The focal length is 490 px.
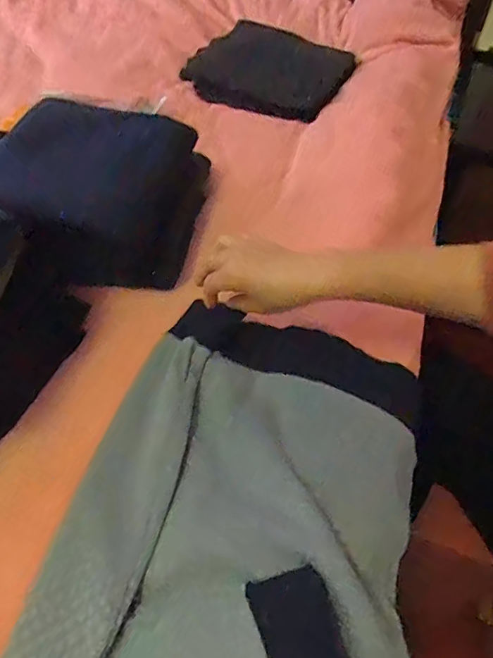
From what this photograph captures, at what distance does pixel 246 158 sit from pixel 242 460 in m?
0.508

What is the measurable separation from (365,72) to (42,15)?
24.37 inches

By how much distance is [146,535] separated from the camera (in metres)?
0.435

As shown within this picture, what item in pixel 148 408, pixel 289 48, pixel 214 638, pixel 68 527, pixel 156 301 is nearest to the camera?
pixel 214 638

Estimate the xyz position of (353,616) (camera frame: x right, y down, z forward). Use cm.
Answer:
(8.7, 23.3, 39.9)

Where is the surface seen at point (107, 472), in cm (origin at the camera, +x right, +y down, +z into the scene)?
(-13.4, 13.8, 47.2)

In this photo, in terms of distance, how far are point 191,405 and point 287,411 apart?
0.101 m

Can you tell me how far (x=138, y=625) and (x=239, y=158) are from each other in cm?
65.2

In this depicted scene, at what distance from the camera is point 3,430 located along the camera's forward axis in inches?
20.31

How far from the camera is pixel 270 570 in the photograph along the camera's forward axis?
0.404 metres

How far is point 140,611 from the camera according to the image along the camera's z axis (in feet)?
1.306

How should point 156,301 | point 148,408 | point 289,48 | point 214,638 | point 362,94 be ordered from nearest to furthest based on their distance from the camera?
point 214,638 → point 148,408 → point 156,301 → point 362,94 → point 289,48

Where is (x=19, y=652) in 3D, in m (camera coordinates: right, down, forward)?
(-0.172, 0.245, 0.372)

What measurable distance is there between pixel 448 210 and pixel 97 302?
2.267ft

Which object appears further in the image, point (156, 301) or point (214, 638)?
point (156, 301)

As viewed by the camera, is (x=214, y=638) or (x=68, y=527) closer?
(x=214, y=638)

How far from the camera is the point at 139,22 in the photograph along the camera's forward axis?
94.1cm

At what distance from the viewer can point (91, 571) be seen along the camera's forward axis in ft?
1.356

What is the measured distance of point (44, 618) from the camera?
1.274 feet

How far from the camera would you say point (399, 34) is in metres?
0.826

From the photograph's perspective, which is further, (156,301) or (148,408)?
(156,301)

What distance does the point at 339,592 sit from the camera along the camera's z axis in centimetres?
40.2

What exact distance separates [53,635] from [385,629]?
0.266 m
